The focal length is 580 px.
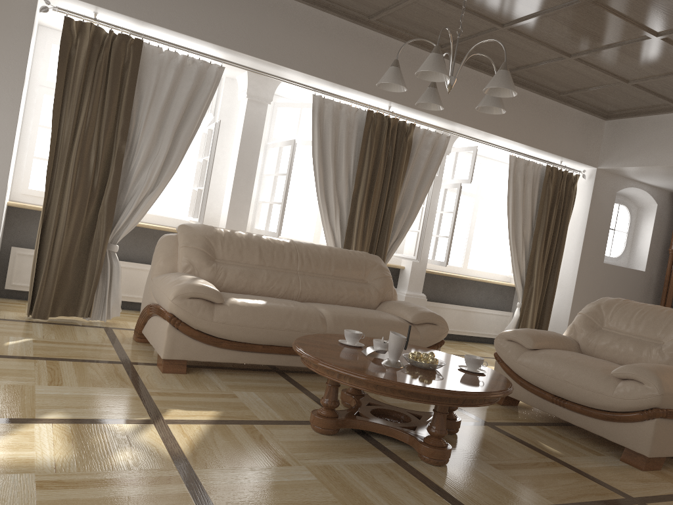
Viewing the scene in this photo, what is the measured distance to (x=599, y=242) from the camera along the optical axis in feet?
22.6

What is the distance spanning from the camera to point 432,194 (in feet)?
20.0

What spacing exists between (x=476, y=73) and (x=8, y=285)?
4.67 metres

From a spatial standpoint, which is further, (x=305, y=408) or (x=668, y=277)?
(x=668, y=277)

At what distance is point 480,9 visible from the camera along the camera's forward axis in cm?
450

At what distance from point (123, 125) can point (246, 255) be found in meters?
1.38

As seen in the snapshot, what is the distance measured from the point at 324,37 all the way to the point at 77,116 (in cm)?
212

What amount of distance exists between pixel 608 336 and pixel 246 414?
2.62 m

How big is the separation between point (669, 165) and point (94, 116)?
5461 millimetres

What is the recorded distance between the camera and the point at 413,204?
585cm

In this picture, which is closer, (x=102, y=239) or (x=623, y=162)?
(x=102, y=239)

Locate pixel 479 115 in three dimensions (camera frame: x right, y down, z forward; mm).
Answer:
(1437, -1378, 5859)

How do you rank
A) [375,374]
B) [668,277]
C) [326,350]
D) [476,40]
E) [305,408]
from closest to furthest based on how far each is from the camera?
[375,374] → [326,350] → [305,408] → [476,40] → [668,277]

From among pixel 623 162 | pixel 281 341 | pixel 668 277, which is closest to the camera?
pixel 281 341

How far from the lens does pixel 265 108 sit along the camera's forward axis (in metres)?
5.37

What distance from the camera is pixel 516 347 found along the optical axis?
410 cm

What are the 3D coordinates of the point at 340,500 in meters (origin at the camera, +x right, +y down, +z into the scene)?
(0.02, 0.92, 2.18)

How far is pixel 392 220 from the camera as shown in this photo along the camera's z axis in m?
5.58

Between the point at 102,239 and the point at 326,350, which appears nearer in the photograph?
the point at 326,350

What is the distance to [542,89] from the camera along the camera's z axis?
19.9 ft

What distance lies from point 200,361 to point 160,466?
5.59 feet

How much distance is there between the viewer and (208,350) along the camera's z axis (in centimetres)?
358

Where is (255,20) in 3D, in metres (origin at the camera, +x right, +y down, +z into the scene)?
(-0.65, -1.87, 4.71)
